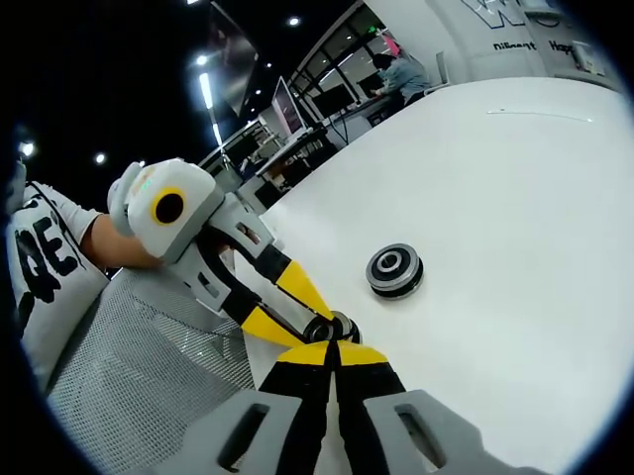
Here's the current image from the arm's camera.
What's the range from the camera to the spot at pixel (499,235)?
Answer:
I'd estimate 11.8 centimetres.
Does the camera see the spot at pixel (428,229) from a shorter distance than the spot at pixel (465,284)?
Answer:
no
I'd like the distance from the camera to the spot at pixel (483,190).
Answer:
I'd say 15.8 centimetres.
